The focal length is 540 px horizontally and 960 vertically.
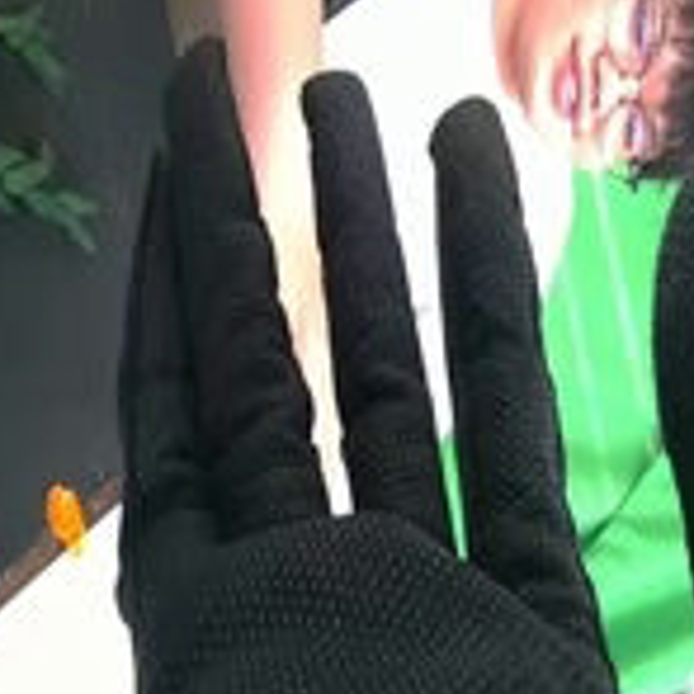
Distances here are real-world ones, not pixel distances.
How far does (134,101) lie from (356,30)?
317 millimetres

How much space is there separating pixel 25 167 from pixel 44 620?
110 mm

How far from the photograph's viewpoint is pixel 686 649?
132.5cm

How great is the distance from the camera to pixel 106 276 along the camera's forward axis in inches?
11.29

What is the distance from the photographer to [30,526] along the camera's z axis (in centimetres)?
21.6

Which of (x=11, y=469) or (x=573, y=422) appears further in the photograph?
(x=573, y=422)

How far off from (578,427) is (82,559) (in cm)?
132.1

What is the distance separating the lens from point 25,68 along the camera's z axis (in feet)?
0.817

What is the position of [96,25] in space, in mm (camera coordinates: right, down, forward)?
(-149, -108, 310)

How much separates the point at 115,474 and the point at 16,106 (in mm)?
109

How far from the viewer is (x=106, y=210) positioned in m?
0.295

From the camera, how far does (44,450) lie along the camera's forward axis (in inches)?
9.02

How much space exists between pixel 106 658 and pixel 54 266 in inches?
4.10

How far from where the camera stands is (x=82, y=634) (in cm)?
23.4

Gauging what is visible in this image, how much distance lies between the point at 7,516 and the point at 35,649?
0.031 meters

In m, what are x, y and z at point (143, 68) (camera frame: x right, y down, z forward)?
(-0.138, -0.107, 0.356)

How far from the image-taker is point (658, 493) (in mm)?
1330

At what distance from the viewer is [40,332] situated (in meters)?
0.236

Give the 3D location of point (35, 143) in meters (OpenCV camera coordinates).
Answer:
(-0.147, -0.054, 0.248)

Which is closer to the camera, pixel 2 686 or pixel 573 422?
pixel 2 686
